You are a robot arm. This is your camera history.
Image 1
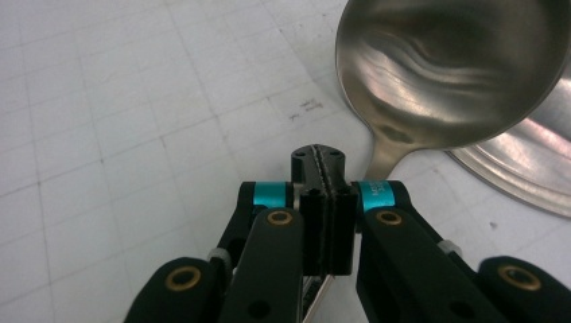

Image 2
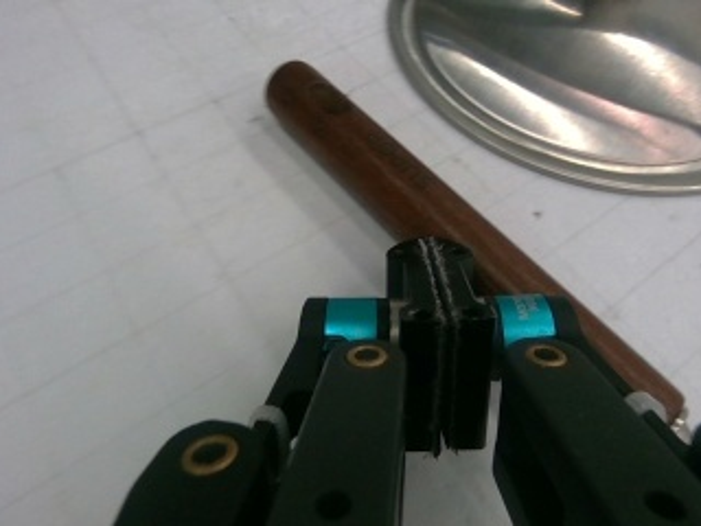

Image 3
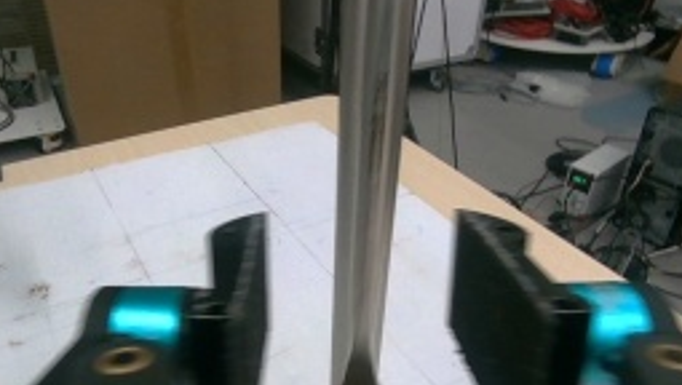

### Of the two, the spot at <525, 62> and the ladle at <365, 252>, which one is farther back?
The spot at <525, 62>.

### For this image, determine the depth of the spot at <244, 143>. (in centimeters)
63.9cm.

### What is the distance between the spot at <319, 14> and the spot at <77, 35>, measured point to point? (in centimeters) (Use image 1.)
12.1cm.

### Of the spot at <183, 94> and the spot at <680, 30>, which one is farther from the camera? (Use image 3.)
The spot at <680, 30>.

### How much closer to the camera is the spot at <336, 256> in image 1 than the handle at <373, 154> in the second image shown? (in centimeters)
4.3cm.

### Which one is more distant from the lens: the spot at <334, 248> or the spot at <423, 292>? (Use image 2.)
The spot at <334, 248>.

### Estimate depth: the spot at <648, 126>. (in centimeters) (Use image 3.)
152.4cm.

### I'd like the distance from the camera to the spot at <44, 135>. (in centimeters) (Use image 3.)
187.2cm.

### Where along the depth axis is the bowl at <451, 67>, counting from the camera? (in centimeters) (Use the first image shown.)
11.2cm.

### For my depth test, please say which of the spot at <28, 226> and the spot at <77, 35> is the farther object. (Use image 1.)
The spot at <77, 35>.

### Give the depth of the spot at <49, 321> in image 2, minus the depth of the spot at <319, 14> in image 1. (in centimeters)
-3.7cm.

